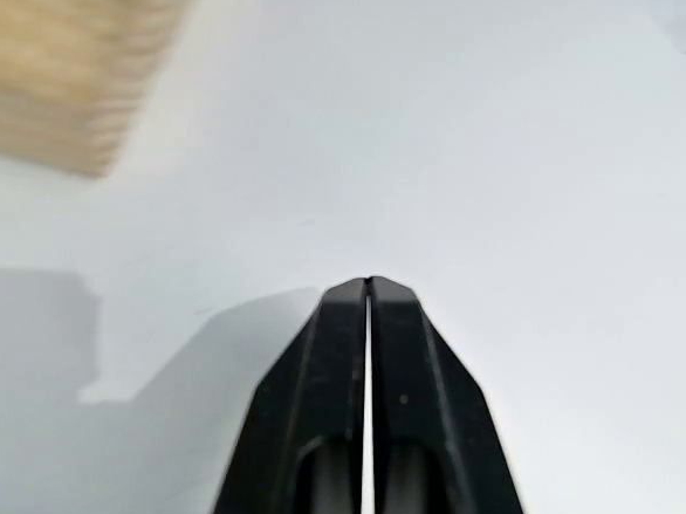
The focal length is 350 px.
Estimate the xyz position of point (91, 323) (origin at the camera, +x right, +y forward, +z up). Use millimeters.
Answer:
(-70, 102, -19)

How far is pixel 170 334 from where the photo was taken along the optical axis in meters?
0.106

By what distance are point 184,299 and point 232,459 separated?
0.207 feet

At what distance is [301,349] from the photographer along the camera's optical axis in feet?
0.225

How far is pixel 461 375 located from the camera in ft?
0.208

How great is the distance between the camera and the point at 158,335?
0.345ft

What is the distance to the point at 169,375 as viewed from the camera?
0.103 m

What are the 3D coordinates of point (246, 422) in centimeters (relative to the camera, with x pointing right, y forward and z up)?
(-1.6, 6.0, -2.8)

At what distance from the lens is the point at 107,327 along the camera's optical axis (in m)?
0.103

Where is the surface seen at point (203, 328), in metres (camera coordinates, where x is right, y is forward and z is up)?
(-0.041, 0.107, -0.021)

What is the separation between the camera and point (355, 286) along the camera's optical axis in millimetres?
88

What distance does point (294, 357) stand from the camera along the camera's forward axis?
0.067 m

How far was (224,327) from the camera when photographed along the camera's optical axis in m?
0.107
